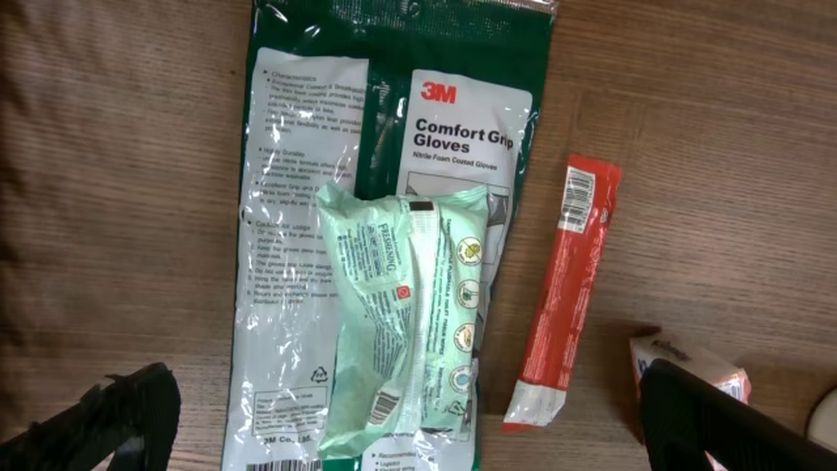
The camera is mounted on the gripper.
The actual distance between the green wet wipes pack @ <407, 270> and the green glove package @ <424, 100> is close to 80 millimetres.
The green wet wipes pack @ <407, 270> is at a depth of 179 millimetres.
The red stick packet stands 17 millimetres high.
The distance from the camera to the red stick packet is 221 millimetres.
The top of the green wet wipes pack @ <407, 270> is 48 millimetres above the work surface.
